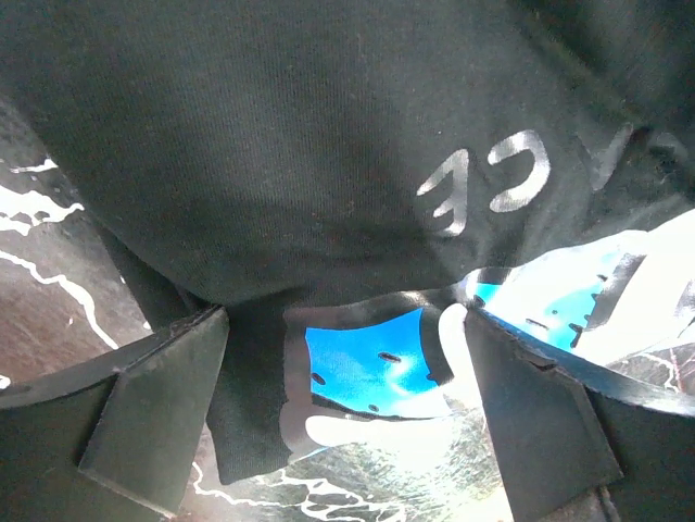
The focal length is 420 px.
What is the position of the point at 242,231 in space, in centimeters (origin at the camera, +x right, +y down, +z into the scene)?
(-3.0, -1.0, 12.0)

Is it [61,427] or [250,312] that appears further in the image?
[250,312]

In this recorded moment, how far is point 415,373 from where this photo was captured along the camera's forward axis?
15.5 centimetres

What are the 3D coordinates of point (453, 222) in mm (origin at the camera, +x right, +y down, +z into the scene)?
(33, -14, 135)

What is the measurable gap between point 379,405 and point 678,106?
0.14 metres

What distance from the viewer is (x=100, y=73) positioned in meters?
0.10

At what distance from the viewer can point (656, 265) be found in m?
0.16

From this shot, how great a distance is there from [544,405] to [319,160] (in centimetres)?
8.1

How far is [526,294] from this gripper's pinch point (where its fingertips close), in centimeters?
6.8

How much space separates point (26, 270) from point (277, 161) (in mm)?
90

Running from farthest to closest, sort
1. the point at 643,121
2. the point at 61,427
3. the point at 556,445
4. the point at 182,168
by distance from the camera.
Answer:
the point at 643,121
the point at 182,168
the point at 556,445
the point at 61,427

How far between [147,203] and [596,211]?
0.474 ft

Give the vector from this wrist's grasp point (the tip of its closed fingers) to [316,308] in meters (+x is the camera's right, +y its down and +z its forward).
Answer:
(-0.009, -0.005, -0.010)

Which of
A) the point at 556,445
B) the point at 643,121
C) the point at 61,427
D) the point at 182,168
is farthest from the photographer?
the point at 643,121

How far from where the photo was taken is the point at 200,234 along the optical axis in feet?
0.39

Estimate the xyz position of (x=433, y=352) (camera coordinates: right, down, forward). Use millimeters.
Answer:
(30, 31, 152)

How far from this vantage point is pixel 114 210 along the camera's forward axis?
117 mm

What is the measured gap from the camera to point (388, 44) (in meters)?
0.10

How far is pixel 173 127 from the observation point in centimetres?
10.5

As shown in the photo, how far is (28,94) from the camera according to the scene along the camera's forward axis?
0.10 metres

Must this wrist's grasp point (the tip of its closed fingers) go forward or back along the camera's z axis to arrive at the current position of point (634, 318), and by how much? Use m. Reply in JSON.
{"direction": "forward", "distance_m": 0.019}

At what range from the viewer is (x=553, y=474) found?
8.8 centimetres

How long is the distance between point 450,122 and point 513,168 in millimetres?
28

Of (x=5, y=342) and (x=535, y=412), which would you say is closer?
(x=535, y=412)

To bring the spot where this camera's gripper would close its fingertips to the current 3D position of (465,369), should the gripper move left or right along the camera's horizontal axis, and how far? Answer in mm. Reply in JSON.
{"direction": "right", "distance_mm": 46}

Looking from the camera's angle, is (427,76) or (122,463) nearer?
(122,463)

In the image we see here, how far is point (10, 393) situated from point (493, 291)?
13.7 cm
